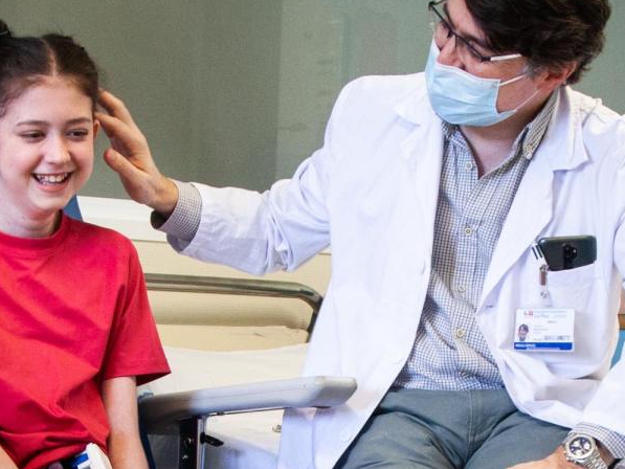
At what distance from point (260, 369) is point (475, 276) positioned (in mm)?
716

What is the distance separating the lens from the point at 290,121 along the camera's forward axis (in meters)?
3.22

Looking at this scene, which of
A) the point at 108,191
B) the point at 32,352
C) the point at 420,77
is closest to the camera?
the point at 32,352

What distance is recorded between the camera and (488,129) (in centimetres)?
182

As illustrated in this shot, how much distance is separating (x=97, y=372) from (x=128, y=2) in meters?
1.46

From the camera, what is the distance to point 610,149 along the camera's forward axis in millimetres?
1759

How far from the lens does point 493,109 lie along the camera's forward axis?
1726mm

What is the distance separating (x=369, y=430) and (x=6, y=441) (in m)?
0.51

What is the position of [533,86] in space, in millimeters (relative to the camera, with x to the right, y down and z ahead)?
(344, -231, 1764)

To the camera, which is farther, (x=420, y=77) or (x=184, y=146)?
(x=184, y=146)

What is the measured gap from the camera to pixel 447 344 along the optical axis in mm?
1709

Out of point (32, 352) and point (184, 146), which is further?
point (184, 146)

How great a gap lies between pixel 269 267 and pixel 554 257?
53 cm

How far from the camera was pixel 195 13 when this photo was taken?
3.01 metres

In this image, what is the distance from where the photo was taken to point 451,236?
1.76 m

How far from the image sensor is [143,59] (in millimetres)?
2925

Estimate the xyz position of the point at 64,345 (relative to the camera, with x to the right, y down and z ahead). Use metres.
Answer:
(-0.35, 0.16, 1.63)

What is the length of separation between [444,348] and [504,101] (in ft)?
1.27

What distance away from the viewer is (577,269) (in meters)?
1.72

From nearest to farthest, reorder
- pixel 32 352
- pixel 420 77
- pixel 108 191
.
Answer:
pixel 32 352
pixel 420 77
pixel 108 191

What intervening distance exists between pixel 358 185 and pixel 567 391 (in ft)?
1.51

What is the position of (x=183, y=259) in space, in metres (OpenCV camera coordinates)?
(-0.33, 0.06, 2.89)

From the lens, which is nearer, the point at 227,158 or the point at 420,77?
the point at 420,77
